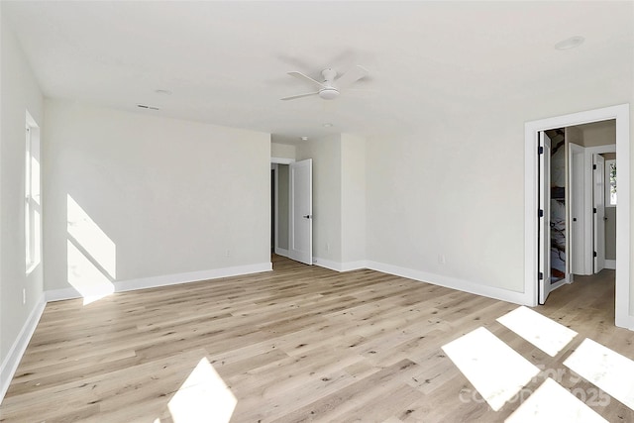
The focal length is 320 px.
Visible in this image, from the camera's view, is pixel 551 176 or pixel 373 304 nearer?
pixel 373 304

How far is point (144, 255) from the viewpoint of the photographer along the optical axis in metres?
4.70

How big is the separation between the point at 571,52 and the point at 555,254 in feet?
11.6

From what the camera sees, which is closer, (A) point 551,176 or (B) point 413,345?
(B) point 413,345

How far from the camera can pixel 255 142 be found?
570 centimetres

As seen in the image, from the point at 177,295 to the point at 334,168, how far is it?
345 cm

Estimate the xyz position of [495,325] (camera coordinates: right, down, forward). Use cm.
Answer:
(185, 118, 326)

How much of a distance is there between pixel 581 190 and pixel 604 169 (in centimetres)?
128

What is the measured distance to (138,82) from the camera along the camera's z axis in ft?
11.2

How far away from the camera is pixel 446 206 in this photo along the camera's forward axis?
4.88m

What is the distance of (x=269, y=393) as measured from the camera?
82.2 inches

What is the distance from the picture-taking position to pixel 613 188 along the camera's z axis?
6.28m

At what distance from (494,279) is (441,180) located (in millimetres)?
1624

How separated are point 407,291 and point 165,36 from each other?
13.4ft

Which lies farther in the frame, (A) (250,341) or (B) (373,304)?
(B) (373,304)

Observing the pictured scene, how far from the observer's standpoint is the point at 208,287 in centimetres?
470

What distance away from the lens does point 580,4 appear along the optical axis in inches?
81.8

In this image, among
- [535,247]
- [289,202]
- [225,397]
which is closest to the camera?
[225,397]

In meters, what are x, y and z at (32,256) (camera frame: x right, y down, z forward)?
(-3.31, 0.52, 3.66)

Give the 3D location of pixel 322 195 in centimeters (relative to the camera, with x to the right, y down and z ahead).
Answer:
(11, -32, 636)

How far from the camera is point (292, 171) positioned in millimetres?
6984

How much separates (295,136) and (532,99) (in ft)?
12.4

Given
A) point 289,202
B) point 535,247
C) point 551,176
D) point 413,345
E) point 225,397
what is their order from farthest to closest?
point 289,202 → point 551,176 → point 535,247 → point 413,345 → point 225,397
